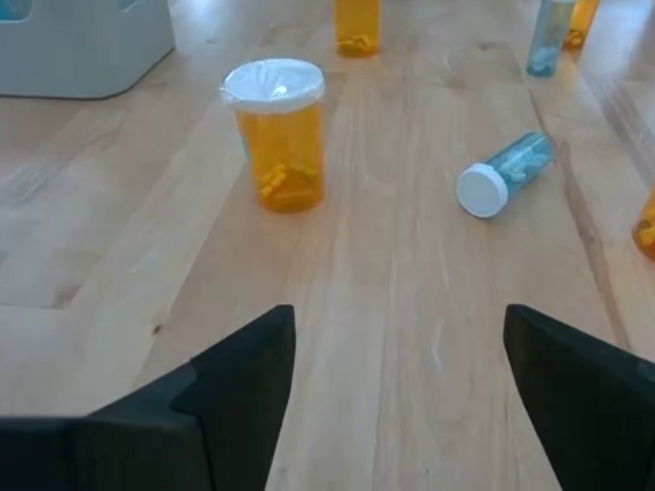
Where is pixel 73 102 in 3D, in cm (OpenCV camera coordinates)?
(-19.0, -10.7, 34.6)

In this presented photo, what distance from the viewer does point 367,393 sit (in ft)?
0.53

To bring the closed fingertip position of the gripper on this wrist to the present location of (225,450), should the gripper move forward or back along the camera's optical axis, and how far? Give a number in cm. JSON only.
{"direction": "back", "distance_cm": 4.0}

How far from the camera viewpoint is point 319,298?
19.6 centimetres

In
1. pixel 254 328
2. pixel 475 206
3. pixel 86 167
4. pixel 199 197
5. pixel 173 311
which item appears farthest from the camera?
pixel 86 167

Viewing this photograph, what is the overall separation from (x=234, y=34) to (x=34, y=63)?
6.79 inches

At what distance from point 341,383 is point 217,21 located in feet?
1.40

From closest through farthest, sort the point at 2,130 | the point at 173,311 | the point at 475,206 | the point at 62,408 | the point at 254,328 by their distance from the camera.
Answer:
the point at 254,328, the point at 62,408, the point at 173,311, the point at 475,206, the point at 2,130

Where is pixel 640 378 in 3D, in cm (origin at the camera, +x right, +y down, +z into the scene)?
(4.8, 2.1, 6.4)

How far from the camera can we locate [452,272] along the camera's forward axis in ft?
0.66

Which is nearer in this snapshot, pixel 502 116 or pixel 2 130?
pixel 502 116

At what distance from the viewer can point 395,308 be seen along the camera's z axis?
0.19m

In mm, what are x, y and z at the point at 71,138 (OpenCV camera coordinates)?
(-170, -72, 309)

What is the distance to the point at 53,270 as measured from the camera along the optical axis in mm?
220

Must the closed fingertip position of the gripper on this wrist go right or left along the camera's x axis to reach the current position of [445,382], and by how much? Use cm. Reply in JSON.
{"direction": "right", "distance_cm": 2.5}

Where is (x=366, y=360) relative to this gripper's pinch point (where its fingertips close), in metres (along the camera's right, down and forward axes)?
(-0.004, 0.025, 0.063)

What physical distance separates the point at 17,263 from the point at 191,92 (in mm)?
184

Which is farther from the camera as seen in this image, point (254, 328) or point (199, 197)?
point (199, 197)

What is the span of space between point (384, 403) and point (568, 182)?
172 millimetres

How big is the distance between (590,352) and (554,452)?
0.02 metres

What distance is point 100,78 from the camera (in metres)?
0.34

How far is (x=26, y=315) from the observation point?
0.20m

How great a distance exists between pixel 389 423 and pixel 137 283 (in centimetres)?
13.1

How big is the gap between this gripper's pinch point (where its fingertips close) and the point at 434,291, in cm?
9.0

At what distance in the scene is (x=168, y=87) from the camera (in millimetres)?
357

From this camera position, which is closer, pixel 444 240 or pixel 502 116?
pixel 444 240

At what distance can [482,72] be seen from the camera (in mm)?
348
